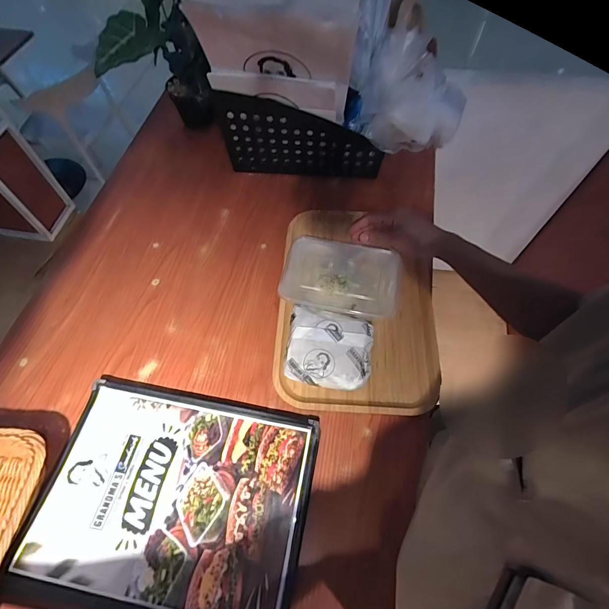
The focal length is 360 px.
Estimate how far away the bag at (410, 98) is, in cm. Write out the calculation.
Endpoints: (412, 29), (412, 151)
Real size ≈ 20.7 cm
Apparent size = 151 - 29 = 122 px
Distance from the camera = focal length · real size / apparent size = 360 · 20.7 / 122 = 61.1 cm
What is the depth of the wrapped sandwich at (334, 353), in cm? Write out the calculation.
Endpoints: (287, 343), (371, 360)
Real size ≈ 12.1 cm
Apparent size = √((371 - 287)² + (360 - 343)²) = 86 px
Distance from the camera = focal length · real size / apparent size = 360 · 12.1 / 86 = 50.7 cm
